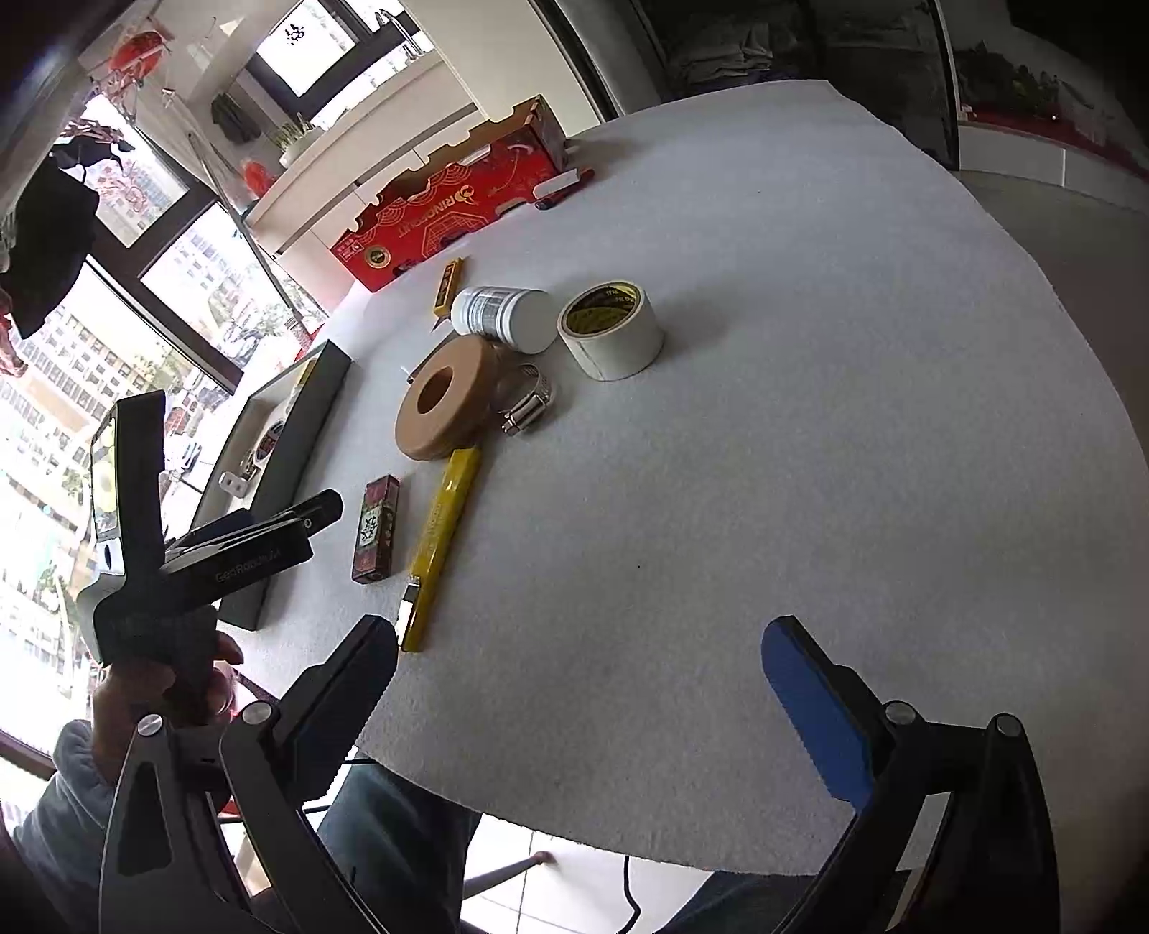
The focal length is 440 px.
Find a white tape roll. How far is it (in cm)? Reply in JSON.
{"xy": [612, 332], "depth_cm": 19.5}
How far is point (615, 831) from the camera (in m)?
0.120
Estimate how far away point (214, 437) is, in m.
1.368
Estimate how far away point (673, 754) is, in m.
0.127
